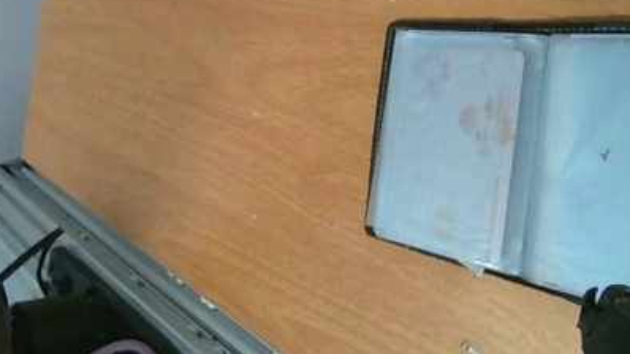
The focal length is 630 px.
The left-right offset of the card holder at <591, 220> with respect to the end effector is 106 mm right.
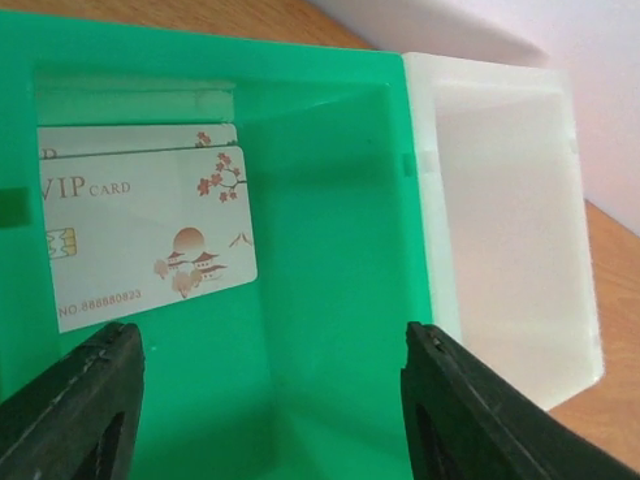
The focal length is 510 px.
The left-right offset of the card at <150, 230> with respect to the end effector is 44 mm left.
